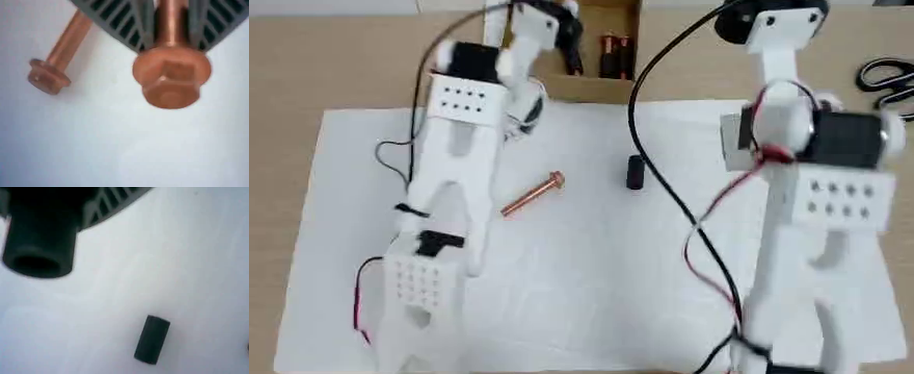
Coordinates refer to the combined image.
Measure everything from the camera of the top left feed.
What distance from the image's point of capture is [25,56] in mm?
211

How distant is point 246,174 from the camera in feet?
0.690

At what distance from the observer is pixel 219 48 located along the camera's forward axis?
0.593 ft

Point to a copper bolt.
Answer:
(171, 75)

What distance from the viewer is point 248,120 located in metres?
0.194
